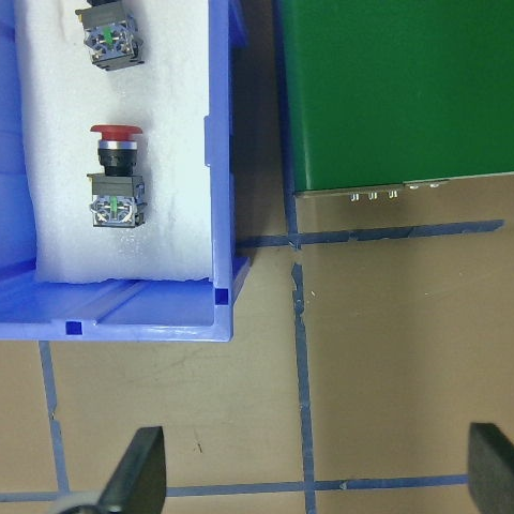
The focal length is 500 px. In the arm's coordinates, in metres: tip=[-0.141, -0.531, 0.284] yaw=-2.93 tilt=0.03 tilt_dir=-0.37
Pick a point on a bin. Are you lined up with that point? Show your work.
Bin: at (223, 160)
Where the gripper would land: (297, 290)
Gap right in the picture ≈ -0.045 m
Gap up in the picture ≈ 0.104 m
Picture right, in the arm's axes = (cos(yaw), sin(yaw)) = (cos(-2.93), sin(-2.93)) = (-0.978, -0.210)
Picture up, in the arm's axes = (-sin(yaw), cos(yaw)) = (0.210, -0.978)
Move = gap right × picture right + gap up × picture up = -0.045 × (-0.978, -0.210) + 0.104 × (0.210, -0.978) = (0.066, -0.092) m
Target = tip + move = (-0.141, -0.531) + (0.066, -0.092) = (-0.075, -0.623) m
Length of the move = √(0.066² + (-0.092)²) = 0.113 m
Lined up (within 0.02 m)? 0.113 ≥ 0.02, so no
